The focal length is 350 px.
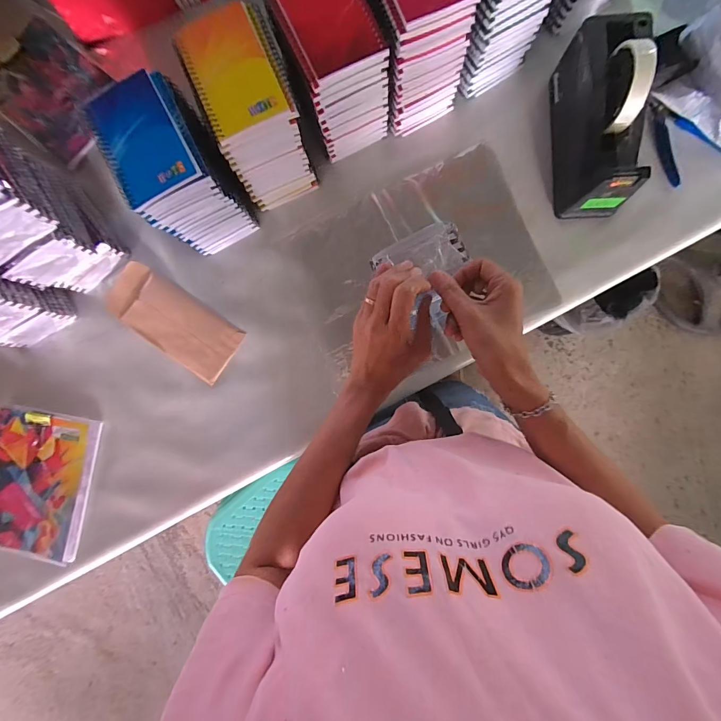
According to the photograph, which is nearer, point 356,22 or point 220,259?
point 356,22

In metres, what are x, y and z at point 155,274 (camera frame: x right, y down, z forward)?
(-0.289, -0.121, 0.495)

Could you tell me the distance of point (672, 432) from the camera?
1184mm

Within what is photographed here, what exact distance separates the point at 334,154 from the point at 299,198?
0.074 meters

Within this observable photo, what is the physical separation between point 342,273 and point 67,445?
1.476 ft

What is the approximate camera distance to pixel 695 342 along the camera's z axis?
3.874 ft

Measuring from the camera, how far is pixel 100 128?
1.220ft

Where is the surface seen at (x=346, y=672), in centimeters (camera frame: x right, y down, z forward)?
(-0.7, 15.4, 17.3)

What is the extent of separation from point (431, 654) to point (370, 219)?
0.473m

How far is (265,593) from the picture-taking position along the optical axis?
0.958ft

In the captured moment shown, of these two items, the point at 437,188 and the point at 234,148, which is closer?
the point at 234,148

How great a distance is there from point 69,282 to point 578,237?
68.8 centimetres

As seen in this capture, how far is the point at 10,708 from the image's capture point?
118.6 centimetres

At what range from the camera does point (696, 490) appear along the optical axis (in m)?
1.152

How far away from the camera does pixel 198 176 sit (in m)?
0.365

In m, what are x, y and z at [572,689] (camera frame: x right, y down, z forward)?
(0.090, 0.140, 0.150)

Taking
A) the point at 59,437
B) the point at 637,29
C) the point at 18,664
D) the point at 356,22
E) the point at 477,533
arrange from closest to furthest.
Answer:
the point at 477,533
the point at 356,22
the point at 637,29
the point at 59,437
the point at 18,664

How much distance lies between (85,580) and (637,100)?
5.846 feet

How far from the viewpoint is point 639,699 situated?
0.470ft

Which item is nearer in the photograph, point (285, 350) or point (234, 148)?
point (234, 148)

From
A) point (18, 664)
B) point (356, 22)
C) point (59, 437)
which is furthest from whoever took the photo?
point (18, 664)

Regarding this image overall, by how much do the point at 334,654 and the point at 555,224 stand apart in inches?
20.85

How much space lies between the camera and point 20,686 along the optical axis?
1192mm
